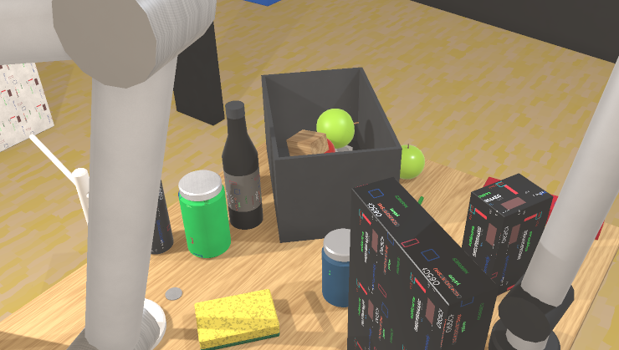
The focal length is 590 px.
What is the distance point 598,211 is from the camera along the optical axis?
621 millimetres

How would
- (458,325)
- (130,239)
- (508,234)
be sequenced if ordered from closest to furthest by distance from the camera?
1. (130,239)
2. (458,325)
3. (508,234)

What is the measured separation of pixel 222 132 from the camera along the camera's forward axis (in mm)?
2479

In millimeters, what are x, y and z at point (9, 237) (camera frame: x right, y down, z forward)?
(-995, 208, 1956)

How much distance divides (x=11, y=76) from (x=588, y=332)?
7.216 feet

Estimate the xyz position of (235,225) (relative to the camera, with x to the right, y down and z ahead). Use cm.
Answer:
(-13.0, 9.0, 104.0)

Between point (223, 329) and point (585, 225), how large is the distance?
1.586 ft

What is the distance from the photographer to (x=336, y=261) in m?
0.836

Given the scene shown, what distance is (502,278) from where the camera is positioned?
881 millimetres

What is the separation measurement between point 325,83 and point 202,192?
39.3cm

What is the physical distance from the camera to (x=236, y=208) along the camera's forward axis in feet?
3.325

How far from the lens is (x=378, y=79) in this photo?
9.342 feet

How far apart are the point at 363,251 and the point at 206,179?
0.357 m

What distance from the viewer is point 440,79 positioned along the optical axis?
283.4cm

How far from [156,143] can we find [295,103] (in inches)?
30.55

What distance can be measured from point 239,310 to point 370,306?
24.4cm

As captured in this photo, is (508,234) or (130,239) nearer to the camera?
(130,239)

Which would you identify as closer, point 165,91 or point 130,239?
point 165,91

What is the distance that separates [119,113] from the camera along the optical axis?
1.304ft

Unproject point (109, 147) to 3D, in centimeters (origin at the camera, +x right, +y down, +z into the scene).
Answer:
(-14.1, -2.0, 41.7)

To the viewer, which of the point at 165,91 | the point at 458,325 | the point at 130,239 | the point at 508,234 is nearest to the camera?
the point at 165,91

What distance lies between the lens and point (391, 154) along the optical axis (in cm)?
93.3

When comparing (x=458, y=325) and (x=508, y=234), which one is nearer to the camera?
(x=458, y=325)
